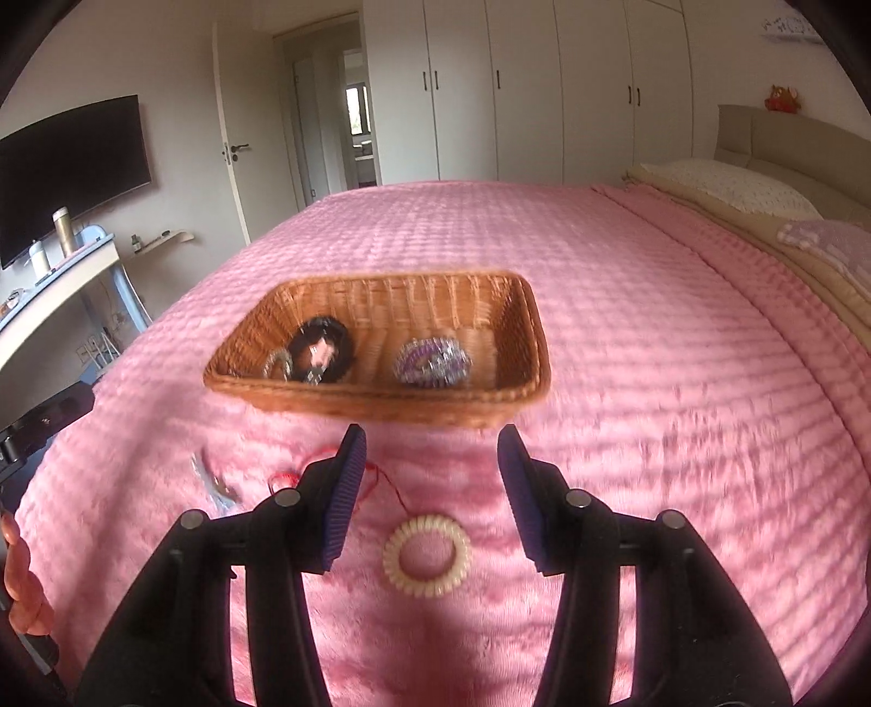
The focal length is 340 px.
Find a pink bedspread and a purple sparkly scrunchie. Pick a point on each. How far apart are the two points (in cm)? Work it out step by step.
Pink bedspread: pixel (681, 381), depth ≈ 27.6 cm
Purple sparkly scrunchie: pixel (433, 362), depth ≈ 28.8 cm
Gap across the image ≈ 25.6 cm
Depth gap = 28.8 - 27.6 = 1.2 cm
Straight-line distance = √(gap across the image² + depth gap²) = √(25.6² + 1.2²) = 25.6 cm
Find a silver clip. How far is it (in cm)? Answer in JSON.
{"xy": [215, 482], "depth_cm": 22.1}
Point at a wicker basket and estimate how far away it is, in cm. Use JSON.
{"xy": [523, 338], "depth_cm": 26.5}
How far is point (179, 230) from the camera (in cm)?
140.3
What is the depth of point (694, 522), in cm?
16.3
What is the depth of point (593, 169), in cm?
167.7
